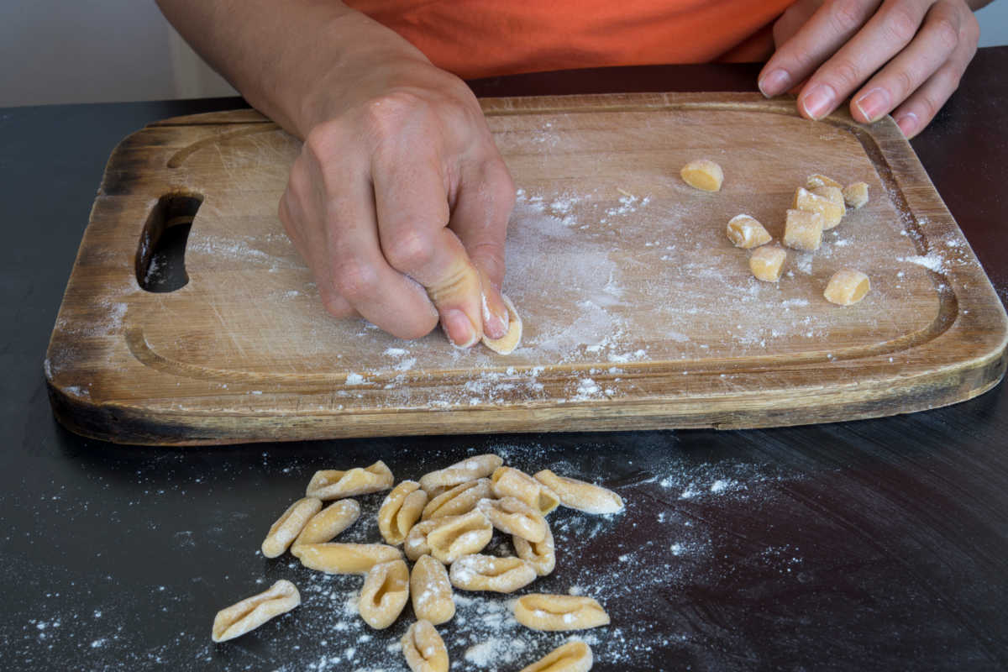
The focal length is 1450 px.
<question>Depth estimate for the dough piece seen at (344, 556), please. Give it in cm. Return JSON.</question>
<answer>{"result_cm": 51.6}</answer>
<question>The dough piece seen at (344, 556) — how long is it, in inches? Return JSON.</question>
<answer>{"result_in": 1.5}</answer>
